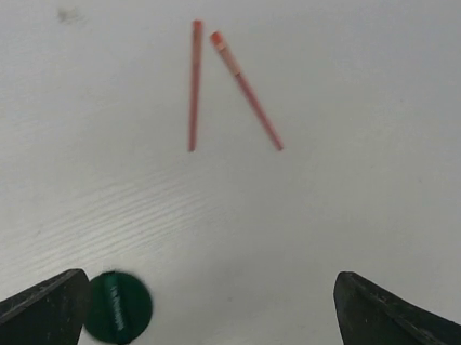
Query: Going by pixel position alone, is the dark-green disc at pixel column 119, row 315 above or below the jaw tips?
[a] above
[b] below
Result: [b]
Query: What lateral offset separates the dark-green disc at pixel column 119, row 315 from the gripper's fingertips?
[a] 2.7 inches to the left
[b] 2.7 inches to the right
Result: [a]
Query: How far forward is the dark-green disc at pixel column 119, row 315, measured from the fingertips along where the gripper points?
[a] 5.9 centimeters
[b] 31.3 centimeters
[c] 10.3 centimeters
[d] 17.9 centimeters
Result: [a]
